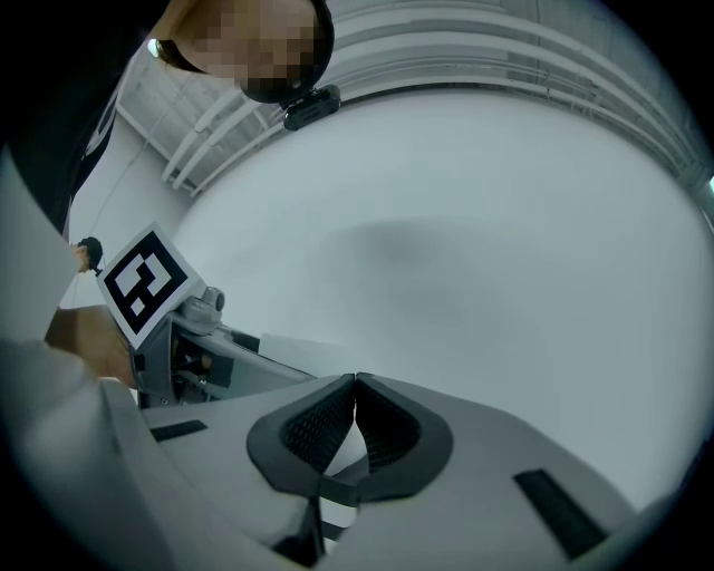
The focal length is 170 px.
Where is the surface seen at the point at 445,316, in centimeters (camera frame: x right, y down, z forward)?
(11.3, 4.0, 20.2)

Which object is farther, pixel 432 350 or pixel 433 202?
pixel 433 202

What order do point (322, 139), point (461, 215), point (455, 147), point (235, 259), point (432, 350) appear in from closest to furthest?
point (432, 350) < point (461, 215) < point (455, 147) < point (235, 259) < point (322, 139)

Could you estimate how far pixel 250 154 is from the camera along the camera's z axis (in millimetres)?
1054

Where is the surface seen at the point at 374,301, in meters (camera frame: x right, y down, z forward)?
(0.023, 0.023, 0.237)

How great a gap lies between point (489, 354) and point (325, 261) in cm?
28.0

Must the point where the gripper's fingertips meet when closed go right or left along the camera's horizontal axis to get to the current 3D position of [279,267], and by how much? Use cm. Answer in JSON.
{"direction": "left", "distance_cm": 15.3}

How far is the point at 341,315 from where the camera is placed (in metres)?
0.245

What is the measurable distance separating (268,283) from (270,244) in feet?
0.360

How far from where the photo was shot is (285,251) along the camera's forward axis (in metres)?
0.336

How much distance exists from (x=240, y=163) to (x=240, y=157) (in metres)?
0.050

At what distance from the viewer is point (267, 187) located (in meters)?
0.541

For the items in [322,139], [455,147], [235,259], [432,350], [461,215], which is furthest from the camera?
[322,139]

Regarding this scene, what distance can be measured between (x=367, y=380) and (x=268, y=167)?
0.960m

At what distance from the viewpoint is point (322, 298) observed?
0.866ft

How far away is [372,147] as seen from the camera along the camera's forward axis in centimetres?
42.0

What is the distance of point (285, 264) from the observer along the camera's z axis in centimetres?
31.9

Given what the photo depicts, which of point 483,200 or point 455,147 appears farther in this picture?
point 455,147

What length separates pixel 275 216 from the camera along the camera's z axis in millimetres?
415

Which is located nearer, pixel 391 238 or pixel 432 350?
pixel 432 350

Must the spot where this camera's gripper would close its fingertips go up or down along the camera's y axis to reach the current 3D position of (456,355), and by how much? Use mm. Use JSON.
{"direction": "down", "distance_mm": 33}

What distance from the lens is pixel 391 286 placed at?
0.779 feet

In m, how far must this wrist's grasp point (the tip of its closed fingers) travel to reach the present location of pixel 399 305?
0.137

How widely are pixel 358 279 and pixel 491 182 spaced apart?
321 mm

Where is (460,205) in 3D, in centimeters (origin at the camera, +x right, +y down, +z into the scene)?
(17.5, -13.7, 24.8)

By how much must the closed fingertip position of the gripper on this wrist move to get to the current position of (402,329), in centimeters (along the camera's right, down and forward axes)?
(6.5, 0.5, 10.7)

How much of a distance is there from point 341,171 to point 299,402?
50.0cm
